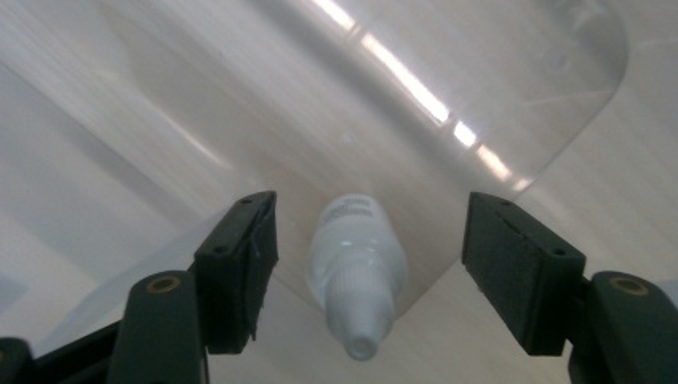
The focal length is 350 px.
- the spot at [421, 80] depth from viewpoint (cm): 14
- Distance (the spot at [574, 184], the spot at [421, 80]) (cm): 8
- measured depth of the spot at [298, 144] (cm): 15
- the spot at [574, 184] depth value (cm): 15
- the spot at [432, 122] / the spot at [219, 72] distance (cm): 9
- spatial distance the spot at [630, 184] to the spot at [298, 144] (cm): 15
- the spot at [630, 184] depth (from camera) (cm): 15
